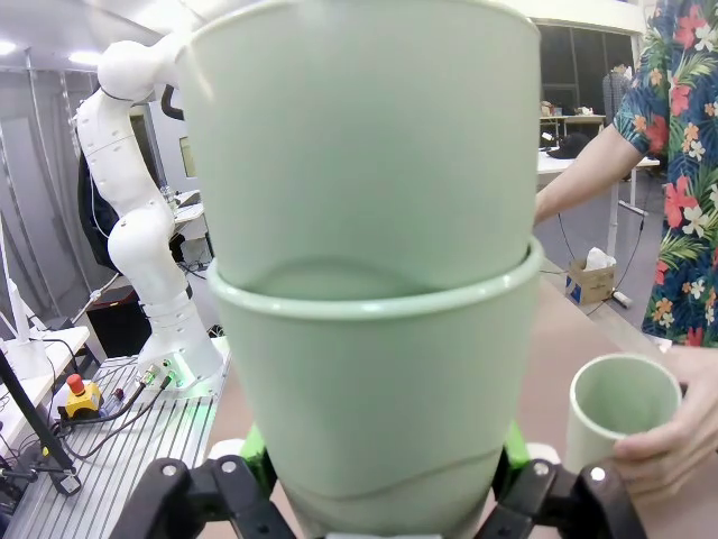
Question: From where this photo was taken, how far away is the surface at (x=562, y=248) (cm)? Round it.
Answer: 298

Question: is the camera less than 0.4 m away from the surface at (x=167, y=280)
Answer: No

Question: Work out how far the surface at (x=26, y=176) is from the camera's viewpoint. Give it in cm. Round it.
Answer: 283

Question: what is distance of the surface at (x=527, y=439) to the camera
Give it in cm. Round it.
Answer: 42

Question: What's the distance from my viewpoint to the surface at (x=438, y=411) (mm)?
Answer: 72

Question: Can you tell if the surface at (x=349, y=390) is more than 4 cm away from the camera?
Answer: Yes

